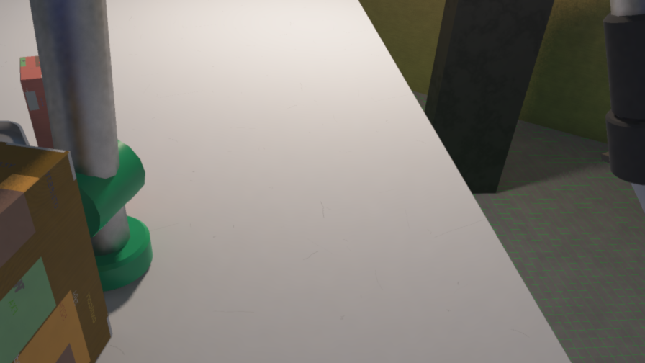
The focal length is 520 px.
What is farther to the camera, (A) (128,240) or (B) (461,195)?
(B) (461,195)

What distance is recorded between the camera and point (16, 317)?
1.150 feet

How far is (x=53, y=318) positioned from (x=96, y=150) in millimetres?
152

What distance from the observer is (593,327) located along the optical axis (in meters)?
1.558

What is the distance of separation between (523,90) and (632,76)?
5.384 feet

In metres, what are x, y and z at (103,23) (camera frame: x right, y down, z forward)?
(-0.177, -0.127, 0.422)

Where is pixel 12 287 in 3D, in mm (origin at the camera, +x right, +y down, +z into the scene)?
(-203, 70, 342)

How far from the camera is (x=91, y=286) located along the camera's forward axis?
44.3cm

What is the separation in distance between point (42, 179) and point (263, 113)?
56.4cm

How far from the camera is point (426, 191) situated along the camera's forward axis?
736 mm

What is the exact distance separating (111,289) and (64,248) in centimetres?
15.6

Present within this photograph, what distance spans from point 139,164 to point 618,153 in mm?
428

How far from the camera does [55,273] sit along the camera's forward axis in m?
0.389

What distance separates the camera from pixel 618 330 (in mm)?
1553

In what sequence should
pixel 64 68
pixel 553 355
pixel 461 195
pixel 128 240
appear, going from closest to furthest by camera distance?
pixel 64 68
pixel 553 355
pixel 128 240
pixel 461 195

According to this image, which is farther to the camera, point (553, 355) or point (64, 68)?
point (553, 355)

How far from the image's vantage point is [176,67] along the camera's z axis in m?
1.047

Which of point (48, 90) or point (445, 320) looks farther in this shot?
point (445, 320)

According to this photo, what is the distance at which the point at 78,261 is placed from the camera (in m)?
0.418

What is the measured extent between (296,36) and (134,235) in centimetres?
81.3

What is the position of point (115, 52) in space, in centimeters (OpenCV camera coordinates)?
(-43.1, -26.8, 109.0)

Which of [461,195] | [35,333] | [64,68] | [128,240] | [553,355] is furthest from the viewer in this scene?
[461,195]

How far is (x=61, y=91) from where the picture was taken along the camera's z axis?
430 millimetres
